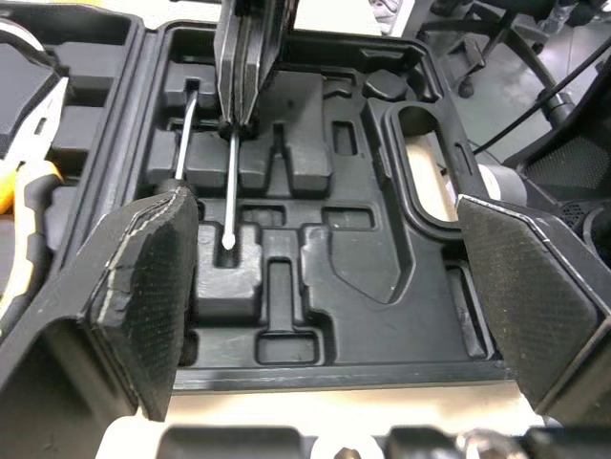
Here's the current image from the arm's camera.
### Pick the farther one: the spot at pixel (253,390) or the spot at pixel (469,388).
The spot at pixel (469,388)

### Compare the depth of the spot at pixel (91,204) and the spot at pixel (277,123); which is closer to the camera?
The spot at pixel (91,204)

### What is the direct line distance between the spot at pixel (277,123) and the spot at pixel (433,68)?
12.1 centimetres

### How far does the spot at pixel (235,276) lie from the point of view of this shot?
16.4 centimetres

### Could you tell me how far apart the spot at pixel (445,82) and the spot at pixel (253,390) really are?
22.1 centimetres

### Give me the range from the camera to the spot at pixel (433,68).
25.5 centimetres

